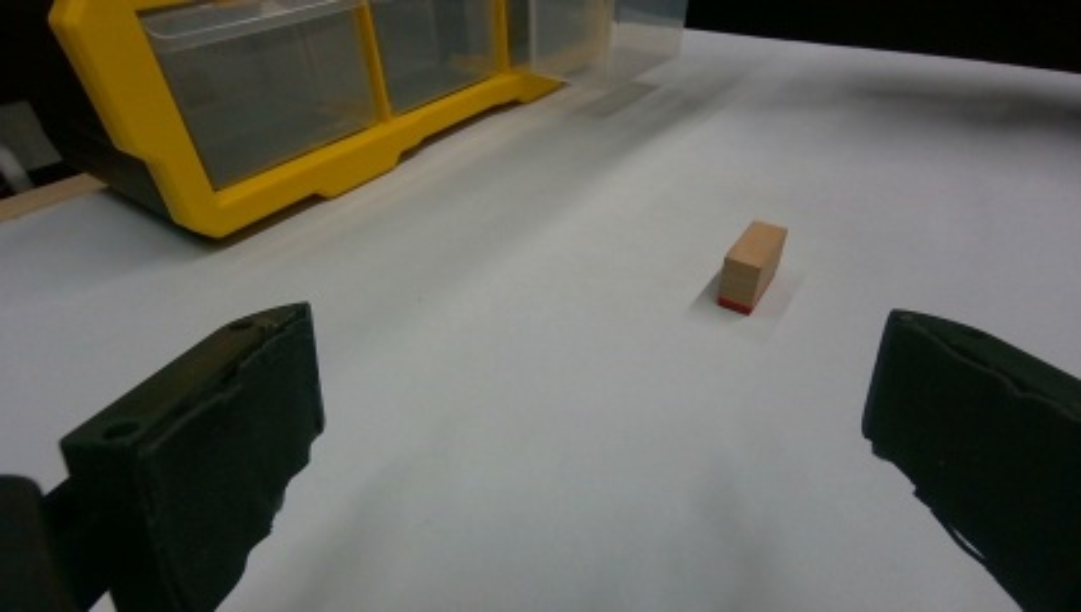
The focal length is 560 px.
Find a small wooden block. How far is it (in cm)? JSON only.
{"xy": [753, 258], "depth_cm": 21.8}
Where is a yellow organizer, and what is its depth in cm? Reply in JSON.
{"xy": [268, 98], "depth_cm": 28.5}
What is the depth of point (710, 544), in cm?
15.4
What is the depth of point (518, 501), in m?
0.17
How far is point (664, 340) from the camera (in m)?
0.22
